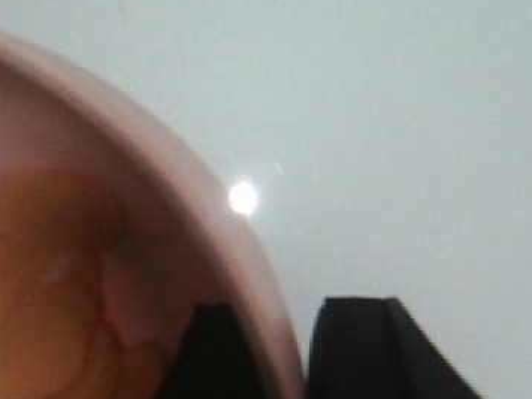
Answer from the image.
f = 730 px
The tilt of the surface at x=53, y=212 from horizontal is 55°.
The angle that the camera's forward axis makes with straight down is 28°.
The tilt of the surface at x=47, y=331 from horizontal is 45°.
